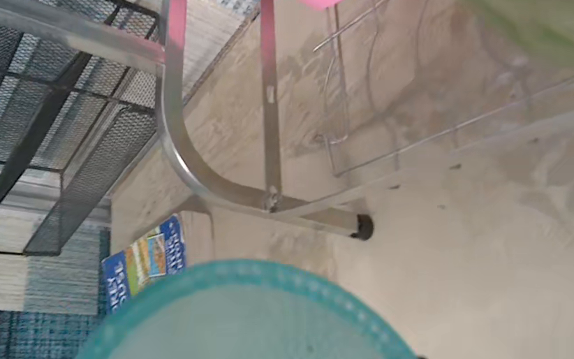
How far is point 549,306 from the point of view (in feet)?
0.784

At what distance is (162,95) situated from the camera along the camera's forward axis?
248 mm

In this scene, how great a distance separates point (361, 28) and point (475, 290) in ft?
0.619

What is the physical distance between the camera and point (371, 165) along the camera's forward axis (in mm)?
331

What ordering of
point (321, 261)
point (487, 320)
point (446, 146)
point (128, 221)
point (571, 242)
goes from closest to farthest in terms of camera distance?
point (571, 242)
point (487, 320)
point (446, 146)
point (321, 261)
point (128, 221)

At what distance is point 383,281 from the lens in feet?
1.019

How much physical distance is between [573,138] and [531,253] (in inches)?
2.16

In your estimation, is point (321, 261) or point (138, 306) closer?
point (138, 306)

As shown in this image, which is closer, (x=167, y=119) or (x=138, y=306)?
(x=138, y=306)

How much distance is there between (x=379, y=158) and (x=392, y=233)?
4.7 centimetres

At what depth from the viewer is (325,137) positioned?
0.370 m

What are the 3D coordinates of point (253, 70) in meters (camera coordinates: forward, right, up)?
(0.465, -0.035, 0.103)

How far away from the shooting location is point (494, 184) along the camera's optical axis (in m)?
0.265

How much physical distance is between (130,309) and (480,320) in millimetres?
229

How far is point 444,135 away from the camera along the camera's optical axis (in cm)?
29.1

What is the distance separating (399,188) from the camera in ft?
1.018

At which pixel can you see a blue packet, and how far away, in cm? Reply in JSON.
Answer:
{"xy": [145, 262], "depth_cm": 51.0}

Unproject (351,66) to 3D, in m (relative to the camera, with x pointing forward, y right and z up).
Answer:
(0.360, 0.047, 0.082)
